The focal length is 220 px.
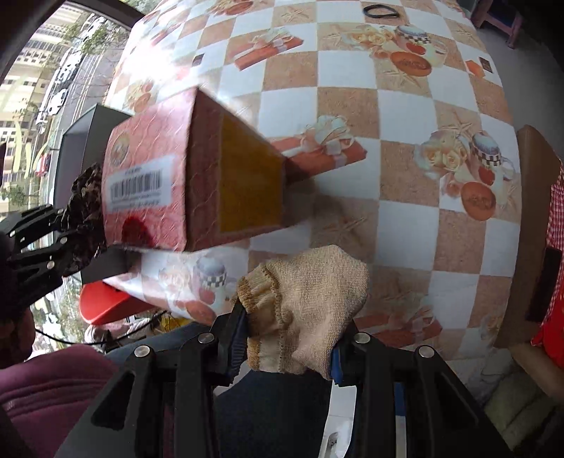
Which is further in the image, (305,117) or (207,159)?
(305,117)

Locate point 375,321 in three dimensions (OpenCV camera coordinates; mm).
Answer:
(96, 84, 203)

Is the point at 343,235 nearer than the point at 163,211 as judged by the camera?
No

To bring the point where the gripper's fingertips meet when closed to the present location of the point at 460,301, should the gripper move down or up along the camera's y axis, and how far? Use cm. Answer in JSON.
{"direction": "down", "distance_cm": 2.9}

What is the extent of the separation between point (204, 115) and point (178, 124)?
1.3cm

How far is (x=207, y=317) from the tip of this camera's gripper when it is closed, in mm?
181

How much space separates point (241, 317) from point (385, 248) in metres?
0.162

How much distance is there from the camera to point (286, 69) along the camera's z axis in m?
0.202

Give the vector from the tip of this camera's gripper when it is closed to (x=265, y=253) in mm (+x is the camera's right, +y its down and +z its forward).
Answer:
(-22, -23, 105)

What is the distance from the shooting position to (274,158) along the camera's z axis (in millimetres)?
180

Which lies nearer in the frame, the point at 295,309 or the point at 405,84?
the point at 295,309

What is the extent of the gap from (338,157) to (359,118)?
50 mm

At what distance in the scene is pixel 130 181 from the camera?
88 millimetres

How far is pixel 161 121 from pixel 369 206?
7.35 inches

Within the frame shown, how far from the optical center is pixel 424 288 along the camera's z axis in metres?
0.188

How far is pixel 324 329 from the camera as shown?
0.082m

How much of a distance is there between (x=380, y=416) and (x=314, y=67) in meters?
0.292

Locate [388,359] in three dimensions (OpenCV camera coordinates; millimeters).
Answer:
(36, 41, 61)

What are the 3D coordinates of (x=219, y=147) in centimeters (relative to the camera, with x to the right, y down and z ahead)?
(-3.2, -4.7, 9.8)

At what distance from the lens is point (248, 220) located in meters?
0.137

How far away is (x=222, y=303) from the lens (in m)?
0.251

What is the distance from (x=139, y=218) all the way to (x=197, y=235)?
3.5 cm

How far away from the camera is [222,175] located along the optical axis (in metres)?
0.104

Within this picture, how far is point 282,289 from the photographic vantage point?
0.323 feet

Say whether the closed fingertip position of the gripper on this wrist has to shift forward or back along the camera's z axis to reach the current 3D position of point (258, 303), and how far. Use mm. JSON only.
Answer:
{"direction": "back", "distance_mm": 32}
